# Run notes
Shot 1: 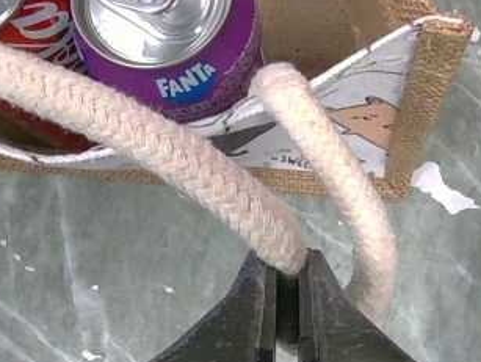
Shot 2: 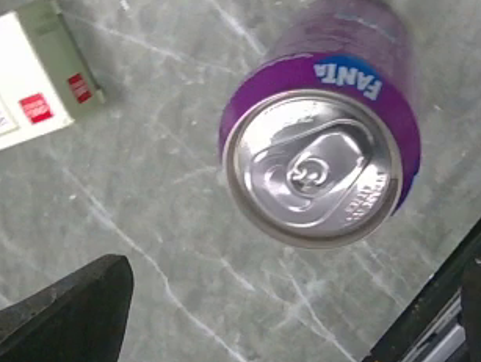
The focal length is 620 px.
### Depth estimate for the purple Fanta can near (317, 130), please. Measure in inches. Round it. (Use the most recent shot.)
7

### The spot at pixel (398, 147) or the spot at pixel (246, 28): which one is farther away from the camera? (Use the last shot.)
spot at pixel (246, 28)

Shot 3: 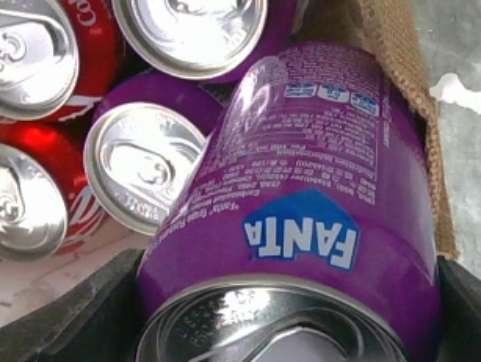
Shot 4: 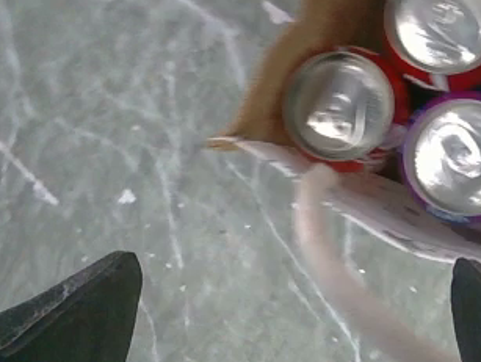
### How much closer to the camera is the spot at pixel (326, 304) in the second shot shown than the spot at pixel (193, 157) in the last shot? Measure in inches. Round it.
4

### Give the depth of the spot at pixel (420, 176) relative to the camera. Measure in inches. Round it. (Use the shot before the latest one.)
6

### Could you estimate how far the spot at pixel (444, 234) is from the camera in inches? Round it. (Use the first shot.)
11

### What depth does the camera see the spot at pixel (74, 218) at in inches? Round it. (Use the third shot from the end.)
14

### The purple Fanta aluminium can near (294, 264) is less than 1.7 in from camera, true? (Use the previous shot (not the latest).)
no

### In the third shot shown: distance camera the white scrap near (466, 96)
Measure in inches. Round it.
12

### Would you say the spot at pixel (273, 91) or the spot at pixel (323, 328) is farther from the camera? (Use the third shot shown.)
spot at pixel (273, 91)

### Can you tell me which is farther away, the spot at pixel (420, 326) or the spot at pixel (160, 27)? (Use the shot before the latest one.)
spot at pixel (160, 27)

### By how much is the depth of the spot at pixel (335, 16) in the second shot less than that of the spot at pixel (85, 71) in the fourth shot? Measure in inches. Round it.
11

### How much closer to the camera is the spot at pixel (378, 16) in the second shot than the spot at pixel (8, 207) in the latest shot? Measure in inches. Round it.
11

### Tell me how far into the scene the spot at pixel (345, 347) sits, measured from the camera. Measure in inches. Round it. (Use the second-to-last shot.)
4

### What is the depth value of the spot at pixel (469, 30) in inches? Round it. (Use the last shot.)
11

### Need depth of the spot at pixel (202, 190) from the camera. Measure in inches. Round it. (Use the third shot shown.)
5

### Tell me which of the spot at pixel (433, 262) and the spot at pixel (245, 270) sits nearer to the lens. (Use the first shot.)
spot at pixel (245, 270)

